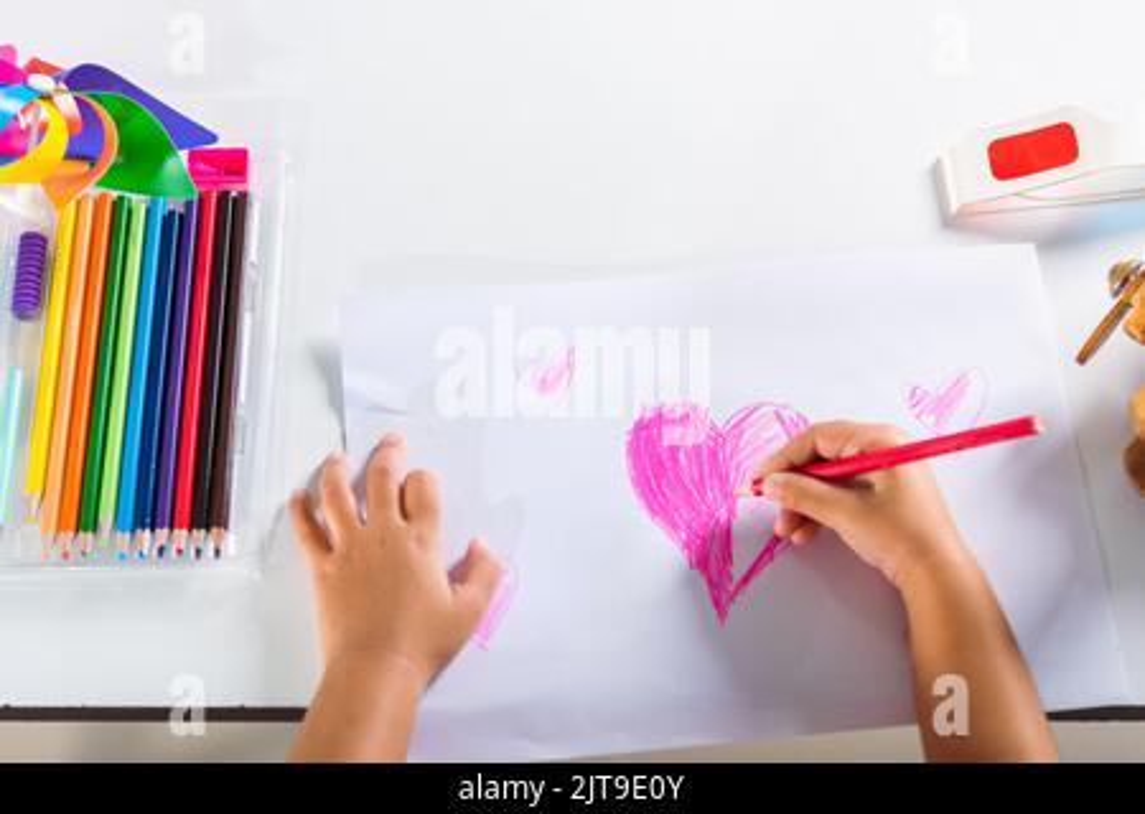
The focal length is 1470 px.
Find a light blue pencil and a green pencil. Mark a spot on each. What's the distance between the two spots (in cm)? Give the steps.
Light blue pencil: at (138, 377), depth ≈ 70.8 cm
Green pencil: at (103, 377), depth ≈ 71.0 cm
Difference in the image plane ≈ 1.8 cm
Depth difference = 71.0 - 70.8 = 0.2 cm
Total distance = √(difference in the image plane² + depth difference²) = √(1.8² + 0.2²) = 1.8 cm
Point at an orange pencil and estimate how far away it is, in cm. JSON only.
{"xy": [67, 375], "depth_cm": 71.2}
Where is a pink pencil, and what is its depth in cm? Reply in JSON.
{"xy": [914, 451], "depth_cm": 67.3}
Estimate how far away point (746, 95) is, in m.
0.81
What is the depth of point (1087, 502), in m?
0.71
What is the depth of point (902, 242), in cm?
76.7
